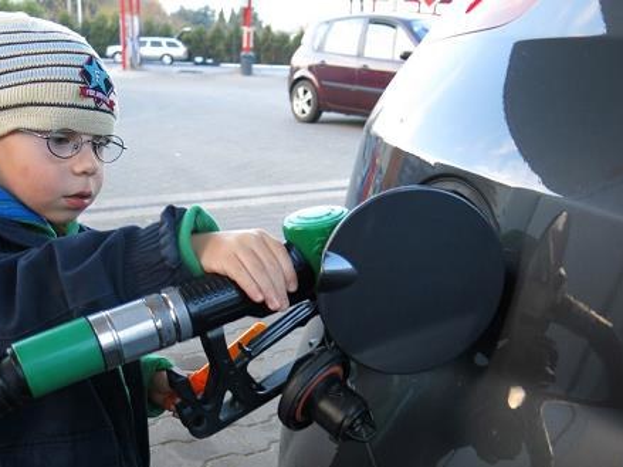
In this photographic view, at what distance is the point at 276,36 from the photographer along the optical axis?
40.0 m

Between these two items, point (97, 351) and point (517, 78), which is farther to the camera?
point (517, 78)

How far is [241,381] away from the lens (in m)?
0.94

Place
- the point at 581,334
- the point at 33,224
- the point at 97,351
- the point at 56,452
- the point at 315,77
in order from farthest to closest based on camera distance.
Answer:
the point at 315,77 → the point at 33,224 → the point at 56,452 → the point at 581,334 → the point at 97,351

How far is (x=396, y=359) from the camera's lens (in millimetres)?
925

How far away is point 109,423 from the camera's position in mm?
1136

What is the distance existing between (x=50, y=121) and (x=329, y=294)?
0.65 metres

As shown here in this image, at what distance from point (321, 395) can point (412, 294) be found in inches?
6.8

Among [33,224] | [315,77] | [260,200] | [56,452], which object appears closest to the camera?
[56,452]

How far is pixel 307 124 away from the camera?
12670mm

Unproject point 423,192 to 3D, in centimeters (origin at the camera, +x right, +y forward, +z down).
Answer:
(12, 88, -5)

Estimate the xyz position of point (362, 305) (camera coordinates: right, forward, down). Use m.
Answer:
(0.06, 0.87, 0.08)

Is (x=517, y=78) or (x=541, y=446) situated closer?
(x=541, y=446)

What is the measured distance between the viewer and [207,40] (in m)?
39.9

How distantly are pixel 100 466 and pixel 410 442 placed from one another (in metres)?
0.45

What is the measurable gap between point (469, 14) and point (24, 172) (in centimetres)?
80

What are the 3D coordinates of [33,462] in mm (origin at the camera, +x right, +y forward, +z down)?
(-392, 1081, 323)

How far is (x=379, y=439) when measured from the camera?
1143 millimetres

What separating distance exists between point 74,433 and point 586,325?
702 mm

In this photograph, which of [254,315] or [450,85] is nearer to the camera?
[254,315]

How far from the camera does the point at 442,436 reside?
3.48 ft

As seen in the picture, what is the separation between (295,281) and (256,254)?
0.06 m

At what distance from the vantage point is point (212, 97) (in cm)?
1735
